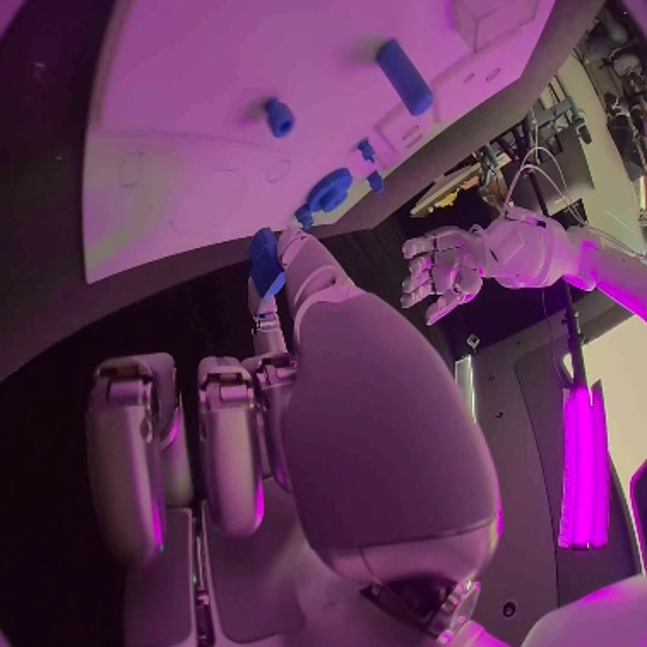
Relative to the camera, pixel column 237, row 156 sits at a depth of 13.0 centimeters.
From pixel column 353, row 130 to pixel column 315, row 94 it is 8.7 centimeters.
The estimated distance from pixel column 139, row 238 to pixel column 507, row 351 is 292.5 centimeters.
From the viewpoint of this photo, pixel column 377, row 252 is 179.5 centimeters away.
